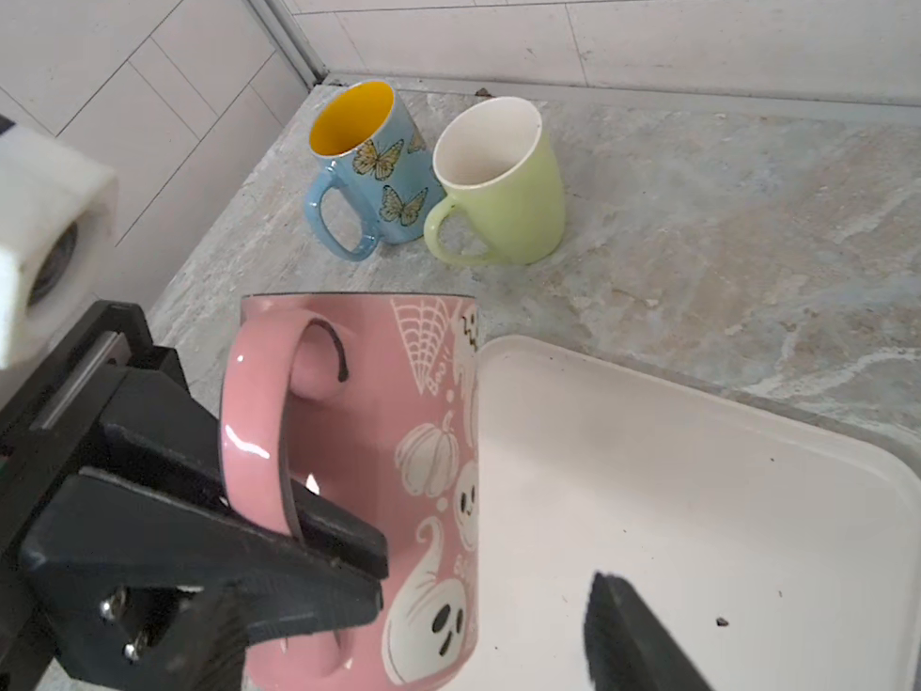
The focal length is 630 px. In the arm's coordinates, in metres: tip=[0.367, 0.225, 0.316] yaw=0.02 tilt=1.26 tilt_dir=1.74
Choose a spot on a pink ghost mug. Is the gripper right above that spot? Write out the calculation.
Pink ghost mug: pixel (372, 438)
Going straight down, the gripper lands: below the image
Offset right in the image ≈ -0.030 m
Offset up in the image ≈ 0.055 m
Image right, in the arm's axes = (cos(yaw), sin(yaw)) = (cos(0.02), sin(0.02)) = (1.000, 0.020)
Image up, in the arm's axes = (-sin(yaw), cos(yaw)) = (-0.020, 1.000)
Move = offset right * image right + offset up * image up = -0.030 * (1.000, 0.020) + 0.055 * (-0.020, 1.000) = (-0.031, 0.054) m
Target = tip + move = (0.367, 0.225) + (-0.031, 0.054) = (0.336, 0.279) m
Length of the move = sqrt((-0.031)^2 + 0.054^2) = 0.062 m
Lined up (within 0.02 m)? 0.062 >= 0.02, so no
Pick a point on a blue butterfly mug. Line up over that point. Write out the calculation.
Blue butterfly mug: pixel (372, 149)
Going straight down, the gripper lands: below the image
Offset right in the image ≈ -0.113 m
Offset up in the image ≈ 0.376 m
Image right, in the arm's axes = (cos(yaw), sin(yaw)) = (cos(0.02), sin(0.02)) = (1.000, 0.020)
Image up, in the arm's axes = (-sin(yaw), cos(yaw)) = (-0.020, 1.000)
Move = offset right * image right + offset up * image up = -0.113 * (1.000, 0.020) + 0.376 * (-0.020, 1.000) = (-0.121, 0.374) m
Target = tip + move = (0.367, 0.225) + (-0.121, 0.374) = (0.246, 0.599) m
Length of the move = sqrt((-0.121)^2 + 0.374^2) = 0.393 m
Lined up before the move (within 0.02 m)? 0.393 >= 0.02, so no
